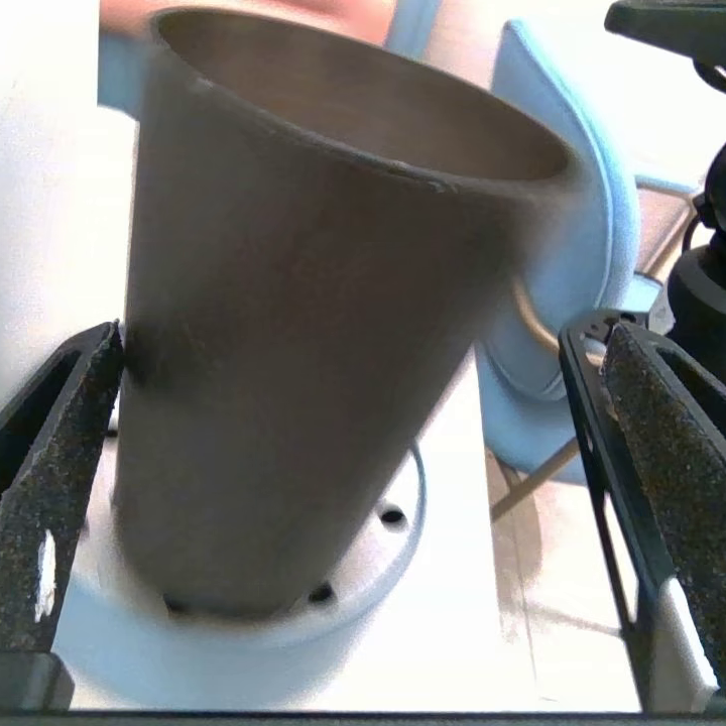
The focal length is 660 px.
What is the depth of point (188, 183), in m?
0.103
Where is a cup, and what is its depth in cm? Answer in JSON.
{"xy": [303, 334], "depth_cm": 10.8}
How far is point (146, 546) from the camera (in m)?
0.159
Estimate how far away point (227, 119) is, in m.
0.092
